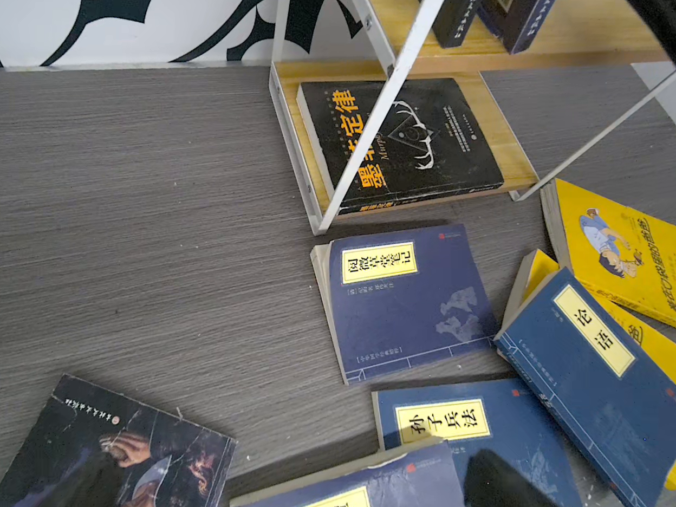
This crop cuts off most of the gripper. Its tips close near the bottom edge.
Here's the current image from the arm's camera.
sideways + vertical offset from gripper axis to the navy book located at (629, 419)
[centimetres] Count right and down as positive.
[32.8, 19.2]
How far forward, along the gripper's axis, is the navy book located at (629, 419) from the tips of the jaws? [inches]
7.3
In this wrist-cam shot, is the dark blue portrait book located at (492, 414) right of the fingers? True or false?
true
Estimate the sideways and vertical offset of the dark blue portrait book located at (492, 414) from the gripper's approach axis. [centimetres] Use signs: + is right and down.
[19.5, 18.6]
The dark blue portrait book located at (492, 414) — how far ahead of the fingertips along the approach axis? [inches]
7.4
